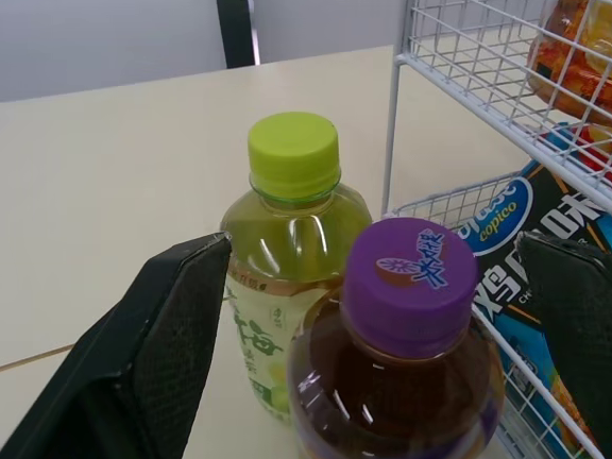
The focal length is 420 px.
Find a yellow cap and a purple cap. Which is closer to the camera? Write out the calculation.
Yellow cap: pixel (292, 146), depth ≈ 12.8 cm
Purple cap: pixel (410, 282), depth ≈ 8.7 cm
Comparison: 8.7 < 12.8
Answer: purple cap
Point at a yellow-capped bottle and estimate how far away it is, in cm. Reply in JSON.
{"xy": [294, 226], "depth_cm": 14.1}
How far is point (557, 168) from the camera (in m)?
0.13
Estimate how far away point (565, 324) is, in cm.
8.3
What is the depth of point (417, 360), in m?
0.09
